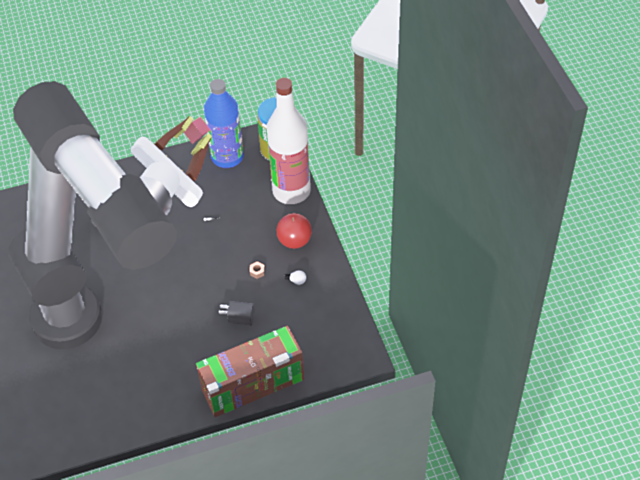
point (108, 140) depth value (metres): 3.66
point (593, 90) depth beyond the plug at (239, 312) (metres): 1.60
farther object (the bottle at (223, 126) | point (335, 182)): point (335, 182)
the box at (251, 371) camera depth (metres): 1.99
farther item, point (250, 347) vs point (602, 284): point (602, 284)
